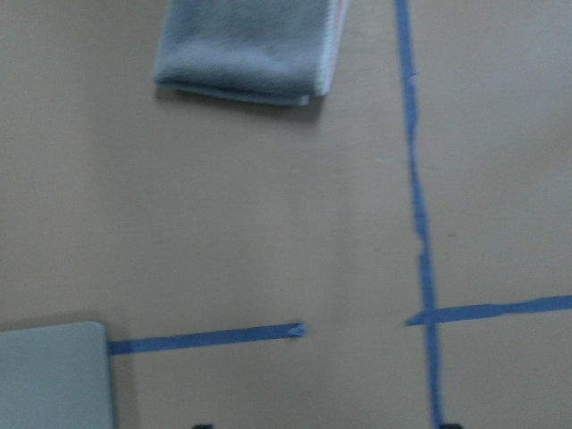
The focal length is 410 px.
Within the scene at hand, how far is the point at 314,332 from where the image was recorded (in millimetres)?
304

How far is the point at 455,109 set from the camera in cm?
31.0

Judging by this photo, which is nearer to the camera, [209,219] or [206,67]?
[206,67]

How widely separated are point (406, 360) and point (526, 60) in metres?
0.24

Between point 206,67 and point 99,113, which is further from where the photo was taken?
point 99,113

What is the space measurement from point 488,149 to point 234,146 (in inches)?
7.48

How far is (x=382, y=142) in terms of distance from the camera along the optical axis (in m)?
0.31

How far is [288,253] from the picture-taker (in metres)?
0.31

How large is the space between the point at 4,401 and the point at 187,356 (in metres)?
0.14

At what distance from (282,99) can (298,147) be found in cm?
3.6

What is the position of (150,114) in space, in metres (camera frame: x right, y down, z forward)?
(-0.105, -0.075, 0.317)

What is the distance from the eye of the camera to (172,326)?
30.6 centimetres

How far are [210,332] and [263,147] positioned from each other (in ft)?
0.47

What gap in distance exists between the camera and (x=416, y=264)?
0.999ft

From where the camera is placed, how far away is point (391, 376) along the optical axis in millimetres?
301

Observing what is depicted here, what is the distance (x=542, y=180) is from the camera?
1.003 ft

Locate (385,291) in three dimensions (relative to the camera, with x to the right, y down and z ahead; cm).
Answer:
(7.2, 5.8, 30.4)

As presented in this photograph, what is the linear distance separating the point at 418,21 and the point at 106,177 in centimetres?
26.6

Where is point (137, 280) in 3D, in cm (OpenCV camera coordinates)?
(-11.2, 5.0, 30.9)

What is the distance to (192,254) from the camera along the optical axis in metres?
0.31
